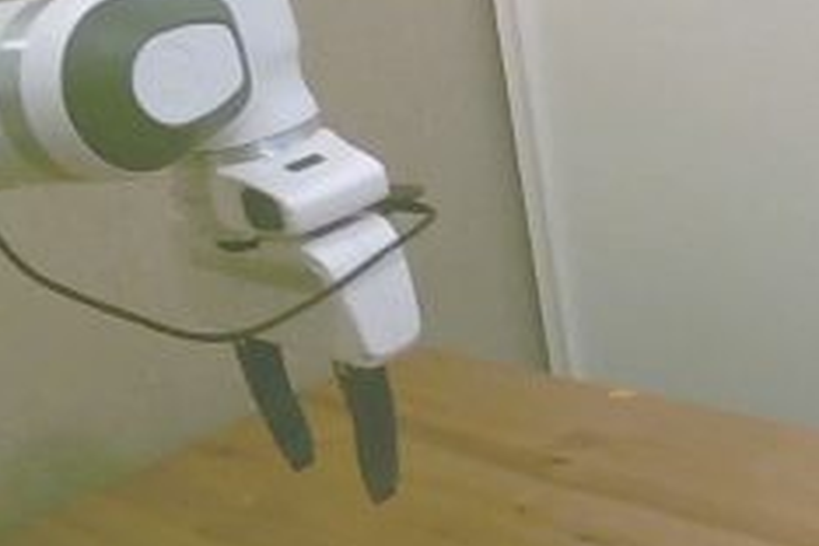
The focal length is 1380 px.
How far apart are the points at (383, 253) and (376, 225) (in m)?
0.016
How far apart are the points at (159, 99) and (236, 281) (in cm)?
18.0
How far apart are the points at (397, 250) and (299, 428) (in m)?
0.187
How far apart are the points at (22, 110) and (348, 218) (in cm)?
17.0
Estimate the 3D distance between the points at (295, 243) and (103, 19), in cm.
15.2
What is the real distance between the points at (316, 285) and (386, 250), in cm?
4.6
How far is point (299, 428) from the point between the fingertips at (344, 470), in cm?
4.5
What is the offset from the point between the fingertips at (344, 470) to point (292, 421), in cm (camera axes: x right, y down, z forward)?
-3.6, -2.7, 1.9
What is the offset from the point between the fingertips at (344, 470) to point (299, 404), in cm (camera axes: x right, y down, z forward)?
-3.2, -3.7, 2.2
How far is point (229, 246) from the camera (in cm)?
76.8
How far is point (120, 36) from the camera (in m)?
0.640
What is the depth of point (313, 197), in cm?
71.1
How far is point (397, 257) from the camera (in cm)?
73.6
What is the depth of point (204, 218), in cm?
75.1
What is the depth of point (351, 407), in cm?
77.6
